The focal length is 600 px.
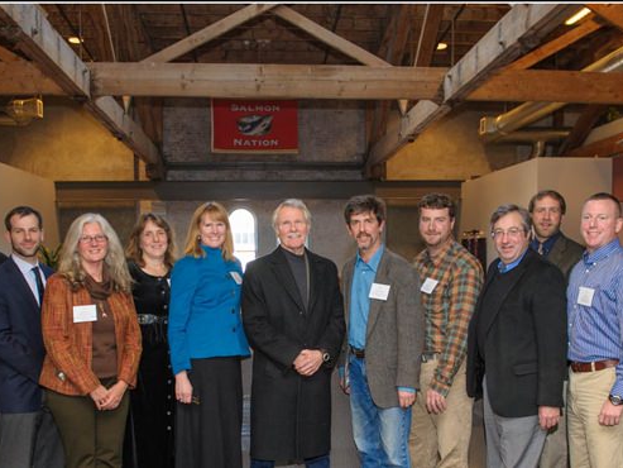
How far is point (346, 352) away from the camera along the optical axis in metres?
3.20

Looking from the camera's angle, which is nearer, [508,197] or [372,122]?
[508,197]

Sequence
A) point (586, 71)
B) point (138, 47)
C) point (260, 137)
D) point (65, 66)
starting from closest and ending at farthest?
point (65, 66), point (586, 71), point (138, 47), point (260, 137)

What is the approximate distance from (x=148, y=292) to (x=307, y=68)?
11.8ft

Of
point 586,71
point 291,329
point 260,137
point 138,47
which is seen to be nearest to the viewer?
point 291,329

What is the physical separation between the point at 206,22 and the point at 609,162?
5.74 meters

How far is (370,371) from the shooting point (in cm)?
291

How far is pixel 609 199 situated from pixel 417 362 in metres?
1.19

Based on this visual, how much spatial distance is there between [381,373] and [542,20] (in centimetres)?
239

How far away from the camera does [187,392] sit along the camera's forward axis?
113 inches

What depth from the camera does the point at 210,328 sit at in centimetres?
292

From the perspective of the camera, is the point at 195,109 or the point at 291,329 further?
the point at 195,109

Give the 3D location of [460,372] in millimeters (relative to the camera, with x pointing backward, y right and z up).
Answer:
(-3029, 735, -687)

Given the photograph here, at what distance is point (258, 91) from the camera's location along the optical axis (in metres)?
6.01

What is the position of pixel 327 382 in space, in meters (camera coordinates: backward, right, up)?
(-2.96, 0.08, -0.73)

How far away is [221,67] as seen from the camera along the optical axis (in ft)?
19.4

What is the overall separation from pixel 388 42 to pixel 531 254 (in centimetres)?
652

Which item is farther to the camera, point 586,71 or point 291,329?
point 586,71

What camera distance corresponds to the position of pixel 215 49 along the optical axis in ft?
31.3

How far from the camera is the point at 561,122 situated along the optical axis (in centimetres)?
1135

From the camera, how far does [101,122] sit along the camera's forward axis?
21.7 ft

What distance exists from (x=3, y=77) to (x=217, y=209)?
3943 millimetres

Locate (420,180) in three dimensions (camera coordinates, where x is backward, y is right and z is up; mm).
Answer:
(-11054, 1962, 979)
